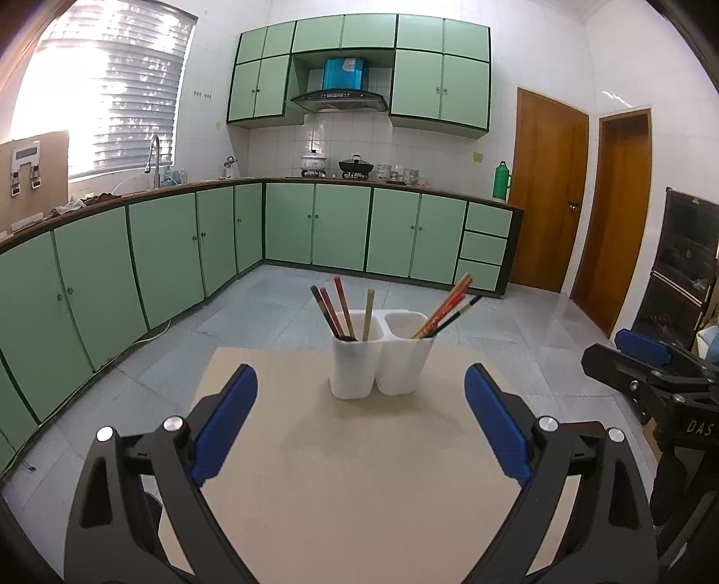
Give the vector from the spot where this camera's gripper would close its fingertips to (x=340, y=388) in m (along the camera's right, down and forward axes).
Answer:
(-0.032, 0.105, 0.264)

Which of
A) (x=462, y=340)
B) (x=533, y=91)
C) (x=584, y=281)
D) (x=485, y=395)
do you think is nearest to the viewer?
(x=485, y=395)

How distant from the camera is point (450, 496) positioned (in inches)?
10.08

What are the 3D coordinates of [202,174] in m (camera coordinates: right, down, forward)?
(-1.395, -1.053, 1.959)

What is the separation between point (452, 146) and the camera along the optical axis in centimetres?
221.0

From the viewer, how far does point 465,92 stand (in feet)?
5.292

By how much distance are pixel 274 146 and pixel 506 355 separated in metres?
2.813

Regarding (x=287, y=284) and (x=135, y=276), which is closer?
(x=135, y=276)

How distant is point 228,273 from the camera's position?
186.3cm

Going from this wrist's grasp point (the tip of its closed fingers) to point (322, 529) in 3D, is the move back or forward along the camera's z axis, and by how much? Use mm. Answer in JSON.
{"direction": "forward", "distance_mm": 82}

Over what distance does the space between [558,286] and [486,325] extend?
1.591 m

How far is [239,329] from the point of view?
143.5cm

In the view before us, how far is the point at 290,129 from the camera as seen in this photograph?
2407 millimetres

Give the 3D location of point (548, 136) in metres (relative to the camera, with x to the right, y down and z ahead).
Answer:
(1.845, -1.561, 1.923)

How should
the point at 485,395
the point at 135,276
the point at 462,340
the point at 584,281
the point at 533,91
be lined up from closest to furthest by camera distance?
the point at 485,395
the point at 135,276
the point at 462,340
the point at 533,91
the point at 584,281

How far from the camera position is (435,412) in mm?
392

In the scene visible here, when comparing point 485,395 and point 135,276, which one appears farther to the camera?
point 135,276

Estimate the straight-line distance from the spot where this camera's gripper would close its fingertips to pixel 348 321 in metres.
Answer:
0.205

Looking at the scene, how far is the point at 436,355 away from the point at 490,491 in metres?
0.307

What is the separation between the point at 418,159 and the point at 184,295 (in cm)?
222.9

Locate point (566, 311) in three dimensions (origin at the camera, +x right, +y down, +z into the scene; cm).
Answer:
(190.4, 16.0, 204.3)

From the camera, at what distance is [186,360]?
111.7 cm

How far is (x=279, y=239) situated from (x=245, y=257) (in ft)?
1.203

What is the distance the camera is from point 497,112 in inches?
77.23

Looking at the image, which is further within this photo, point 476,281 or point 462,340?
point 476,281

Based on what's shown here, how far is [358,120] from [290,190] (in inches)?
39.24

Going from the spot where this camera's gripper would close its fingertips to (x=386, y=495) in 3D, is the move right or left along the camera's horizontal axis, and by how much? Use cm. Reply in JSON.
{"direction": "right", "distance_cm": 3.0}
